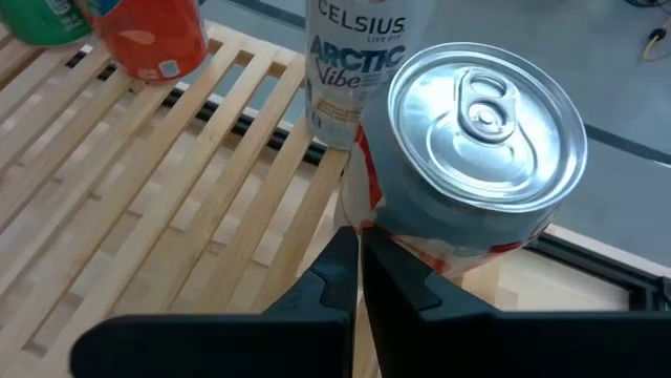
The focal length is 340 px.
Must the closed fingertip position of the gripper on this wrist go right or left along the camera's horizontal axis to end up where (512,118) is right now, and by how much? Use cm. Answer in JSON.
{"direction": "right", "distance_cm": 4.0}

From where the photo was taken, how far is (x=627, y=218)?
4.482 ft

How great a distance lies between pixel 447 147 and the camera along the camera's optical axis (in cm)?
9.1

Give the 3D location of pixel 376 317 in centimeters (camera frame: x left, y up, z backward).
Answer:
(-1.1, -3.3, -8.5)

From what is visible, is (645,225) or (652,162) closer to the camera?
(645,225)

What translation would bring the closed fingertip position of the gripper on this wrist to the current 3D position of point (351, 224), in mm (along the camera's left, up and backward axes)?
(4, 4, -17)

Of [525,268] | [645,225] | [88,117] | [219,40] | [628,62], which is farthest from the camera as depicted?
[628,62]

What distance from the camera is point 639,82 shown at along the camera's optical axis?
171.3 centimetres

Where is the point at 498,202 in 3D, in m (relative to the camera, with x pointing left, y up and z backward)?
(-0.042, -0.004, -0.086)

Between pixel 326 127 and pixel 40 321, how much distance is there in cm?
18.1

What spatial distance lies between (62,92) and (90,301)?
0.492 feet

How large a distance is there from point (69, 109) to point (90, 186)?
0.079 m

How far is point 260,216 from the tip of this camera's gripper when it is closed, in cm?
11.0

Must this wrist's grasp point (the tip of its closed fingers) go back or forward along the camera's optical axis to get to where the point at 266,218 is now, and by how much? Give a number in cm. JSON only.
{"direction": "forward", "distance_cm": 9.5}

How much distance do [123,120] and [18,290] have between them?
0.112m

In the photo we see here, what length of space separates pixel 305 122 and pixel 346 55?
0.294 ft

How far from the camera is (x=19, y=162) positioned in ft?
0.687

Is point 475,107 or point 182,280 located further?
point 182,280

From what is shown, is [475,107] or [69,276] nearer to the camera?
[475,107]

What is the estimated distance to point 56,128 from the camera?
23.2 centimetres

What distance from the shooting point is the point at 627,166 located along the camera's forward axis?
1.482 m

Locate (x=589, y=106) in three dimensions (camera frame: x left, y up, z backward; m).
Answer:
(-1.248, 0.385, -1.643)

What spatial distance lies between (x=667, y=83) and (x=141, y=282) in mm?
2419

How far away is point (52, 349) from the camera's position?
16.6cm

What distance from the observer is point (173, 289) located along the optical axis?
0.184m

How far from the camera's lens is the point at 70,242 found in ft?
0.628

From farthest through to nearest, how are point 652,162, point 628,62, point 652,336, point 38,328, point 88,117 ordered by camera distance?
point 628,62
point 652,162
point 88,117
point 38,328
point 652,336
